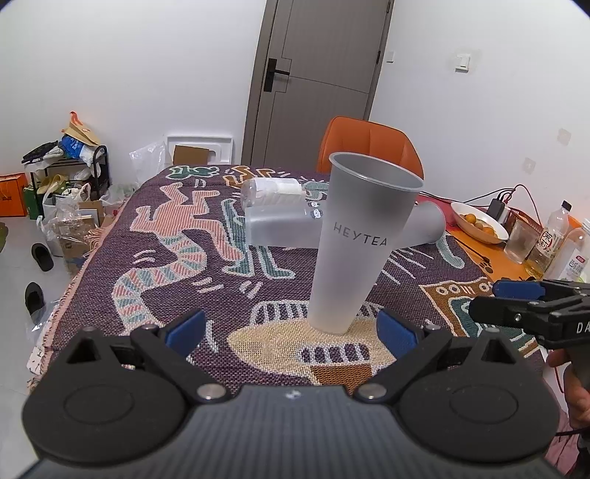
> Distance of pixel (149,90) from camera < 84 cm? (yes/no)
no
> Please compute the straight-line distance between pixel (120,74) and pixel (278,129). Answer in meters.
My estimate is 1.187 m.
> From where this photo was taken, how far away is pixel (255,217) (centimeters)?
The camera is 38.1 cm from pixel (255,217).
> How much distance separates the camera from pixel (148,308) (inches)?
Roughly 10.8 in.
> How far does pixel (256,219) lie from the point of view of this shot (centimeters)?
Around 38.1 cm.
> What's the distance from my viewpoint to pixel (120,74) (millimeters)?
1273 mm.
